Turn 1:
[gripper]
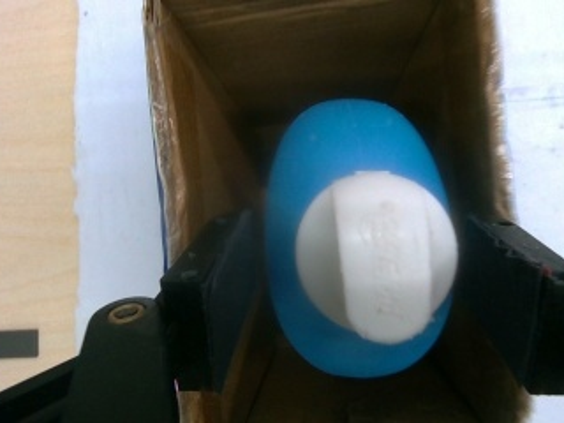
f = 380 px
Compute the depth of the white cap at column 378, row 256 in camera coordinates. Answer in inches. 2.4 inches
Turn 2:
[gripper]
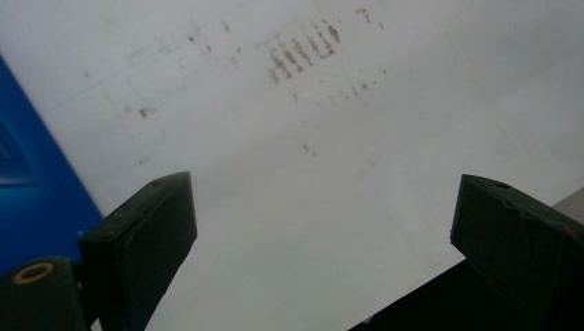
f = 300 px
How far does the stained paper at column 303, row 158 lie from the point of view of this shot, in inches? 10.5 inches
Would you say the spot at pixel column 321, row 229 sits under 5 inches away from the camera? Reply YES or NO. NO
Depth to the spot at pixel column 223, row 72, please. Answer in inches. 10.3 inches
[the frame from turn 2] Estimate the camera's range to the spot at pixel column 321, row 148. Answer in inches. 10.5 inches
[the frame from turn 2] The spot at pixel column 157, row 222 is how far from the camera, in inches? 3.0 inches
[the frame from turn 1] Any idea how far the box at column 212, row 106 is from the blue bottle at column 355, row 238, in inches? 4.7 inches
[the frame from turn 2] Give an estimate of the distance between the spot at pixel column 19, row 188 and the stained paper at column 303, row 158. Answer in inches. 8.1 inches
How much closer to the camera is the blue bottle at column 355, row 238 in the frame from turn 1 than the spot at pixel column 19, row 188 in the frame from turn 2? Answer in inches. 5.6 inches
